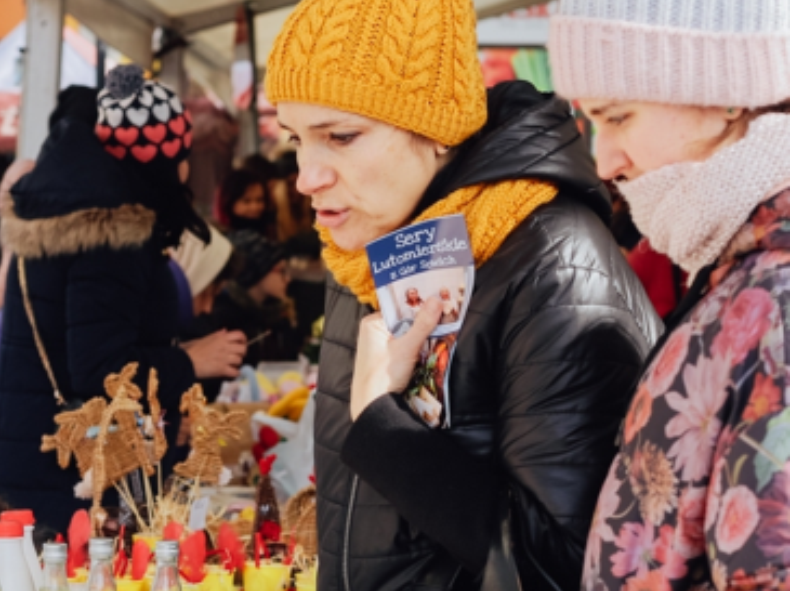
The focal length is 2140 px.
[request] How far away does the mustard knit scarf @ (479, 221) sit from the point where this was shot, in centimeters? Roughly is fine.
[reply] 226
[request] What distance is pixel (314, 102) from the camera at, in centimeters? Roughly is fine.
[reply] 235
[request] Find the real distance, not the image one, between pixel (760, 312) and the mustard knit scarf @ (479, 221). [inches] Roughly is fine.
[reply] 20
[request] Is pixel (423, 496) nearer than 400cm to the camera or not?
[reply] yep
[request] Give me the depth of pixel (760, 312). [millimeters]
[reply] 1800
